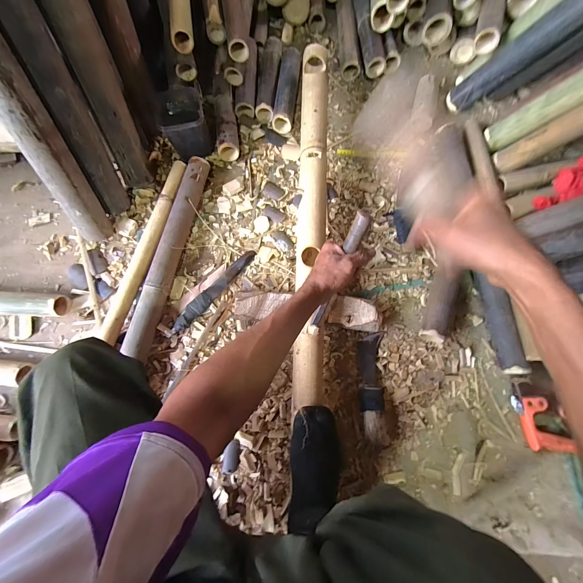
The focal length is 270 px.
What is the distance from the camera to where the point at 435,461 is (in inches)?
23.08

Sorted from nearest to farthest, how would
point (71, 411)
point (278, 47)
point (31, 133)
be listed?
point (71, 411) → point (31, 133) → point (278, 47)

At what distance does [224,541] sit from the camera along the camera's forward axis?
1.094 ft

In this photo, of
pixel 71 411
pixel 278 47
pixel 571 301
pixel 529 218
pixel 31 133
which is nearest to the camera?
pixel 571 301

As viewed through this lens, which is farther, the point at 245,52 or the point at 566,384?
the point at 245,52

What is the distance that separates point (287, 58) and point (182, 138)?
1.285 feet

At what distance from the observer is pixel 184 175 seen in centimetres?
69.2

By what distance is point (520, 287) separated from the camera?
0.839ft

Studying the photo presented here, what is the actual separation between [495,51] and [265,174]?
0.65 metres

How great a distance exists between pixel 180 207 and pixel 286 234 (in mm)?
270

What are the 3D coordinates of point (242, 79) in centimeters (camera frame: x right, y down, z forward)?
(-13.1, -56.1, 72.9)

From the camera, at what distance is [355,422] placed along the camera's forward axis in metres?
0.60

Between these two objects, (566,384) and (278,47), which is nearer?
(566,384)

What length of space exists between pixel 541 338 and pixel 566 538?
62.7cm

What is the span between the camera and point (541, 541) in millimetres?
547

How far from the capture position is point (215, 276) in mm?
677

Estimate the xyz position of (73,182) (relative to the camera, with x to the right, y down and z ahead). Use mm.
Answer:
(-454, -226, 571)

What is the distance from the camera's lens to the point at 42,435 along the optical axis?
0.36 metres

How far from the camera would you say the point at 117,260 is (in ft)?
2.26

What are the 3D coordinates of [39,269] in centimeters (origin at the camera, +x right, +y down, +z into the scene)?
(-62.1, -5.4, 67.8)

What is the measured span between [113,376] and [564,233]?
0.88 metres

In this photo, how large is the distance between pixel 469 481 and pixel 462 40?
1.14 meters
